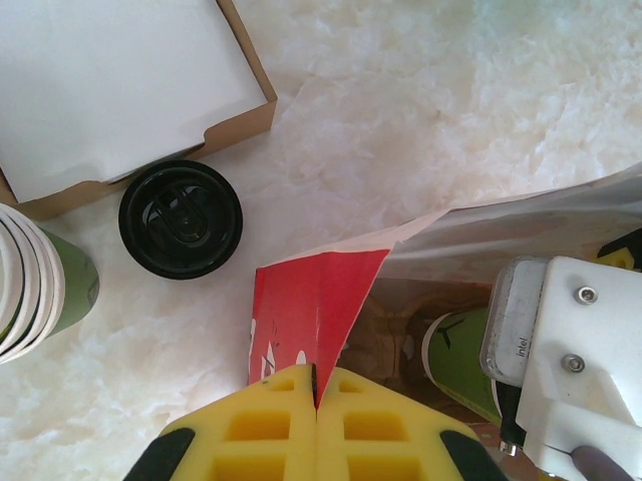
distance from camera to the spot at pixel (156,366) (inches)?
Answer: Roughly 12.4 in from the viewpoint.
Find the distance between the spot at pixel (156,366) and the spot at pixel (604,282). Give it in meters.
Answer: About 0.303 m.
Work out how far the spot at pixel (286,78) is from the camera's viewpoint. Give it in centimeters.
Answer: About 36.2 cm.
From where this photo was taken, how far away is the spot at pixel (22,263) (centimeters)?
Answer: Somewhere near 17.8 cm.
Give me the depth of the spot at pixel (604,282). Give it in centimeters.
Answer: The spot at pixel (604,282) sits about 11.2 cm away.
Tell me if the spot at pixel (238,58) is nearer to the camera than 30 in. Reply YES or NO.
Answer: YES
